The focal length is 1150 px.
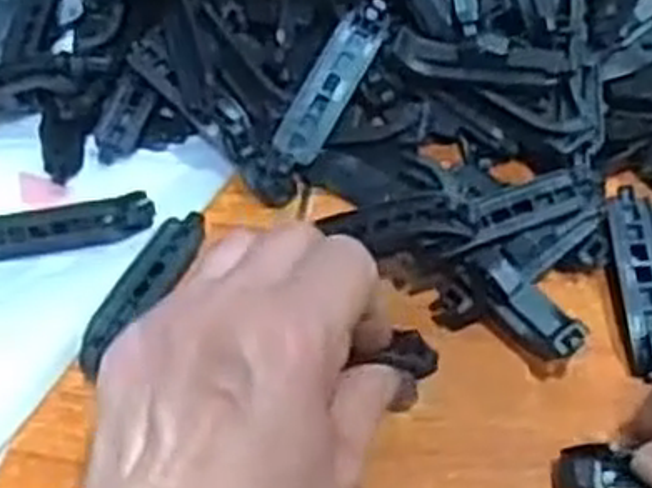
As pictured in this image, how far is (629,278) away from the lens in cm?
43.0

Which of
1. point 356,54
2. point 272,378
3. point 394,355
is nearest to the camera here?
point 272,378

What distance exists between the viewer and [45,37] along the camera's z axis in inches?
20.25

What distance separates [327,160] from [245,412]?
6.42 inches

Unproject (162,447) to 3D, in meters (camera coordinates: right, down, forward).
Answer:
(-0.046, 0.058, 0.330)

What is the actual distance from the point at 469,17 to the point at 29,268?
0.668ft

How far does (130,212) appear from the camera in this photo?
466 millimetres

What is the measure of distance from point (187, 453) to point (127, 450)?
0.069 ft

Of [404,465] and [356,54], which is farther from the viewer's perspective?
[356,54]

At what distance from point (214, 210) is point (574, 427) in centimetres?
17.0

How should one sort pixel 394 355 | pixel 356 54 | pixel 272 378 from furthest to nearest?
1. pixel 356 54
2. pixel 394 355
3. pixel 272 378

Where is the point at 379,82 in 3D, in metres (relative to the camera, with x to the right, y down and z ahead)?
(0.022, -0.066, 0.471)

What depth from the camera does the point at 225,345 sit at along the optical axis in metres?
0.333

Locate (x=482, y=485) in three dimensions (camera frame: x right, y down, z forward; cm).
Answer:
(5.4, 8.4, 40.3)

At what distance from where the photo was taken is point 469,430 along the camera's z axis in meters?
0.416

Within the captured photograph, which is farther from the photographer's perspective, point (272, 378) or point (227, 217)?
point (227, 217)

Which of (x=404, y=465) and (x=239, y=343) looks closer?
(x=239, y=343)

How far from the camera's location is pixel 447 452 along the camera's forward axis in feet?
1.352

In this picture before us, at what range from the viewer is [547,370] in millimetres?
427

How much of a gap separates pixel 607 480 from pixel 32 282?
23.2 cm

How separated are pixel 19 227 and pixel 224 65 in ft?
0.351

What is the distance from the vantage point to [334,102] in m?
0.460

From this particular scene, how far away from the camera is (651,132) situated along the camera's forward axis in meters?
0.468
